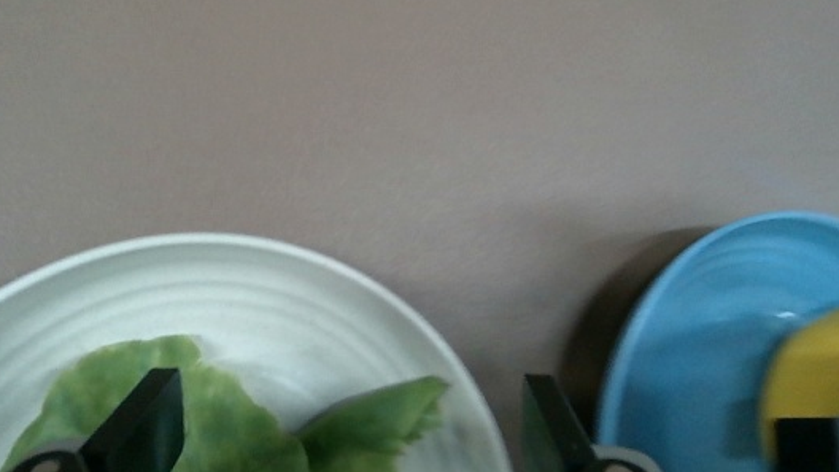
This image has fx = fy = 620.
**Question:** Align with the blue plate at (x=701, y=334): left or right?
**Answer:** That's right.

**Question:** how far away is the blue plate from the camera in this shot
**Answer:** About 25.2 centimeters.

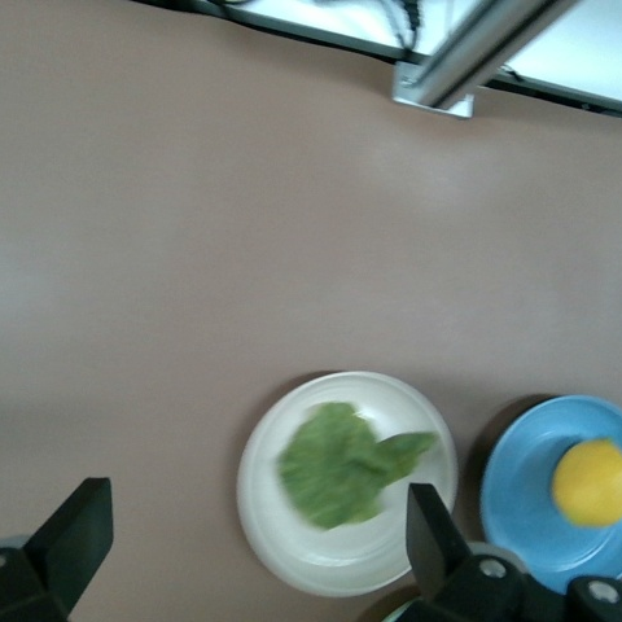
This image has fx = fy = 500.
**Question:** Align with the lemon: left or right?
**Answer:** That's right.

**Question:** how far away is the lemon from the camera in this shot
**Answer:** About 46.6 centimeters.

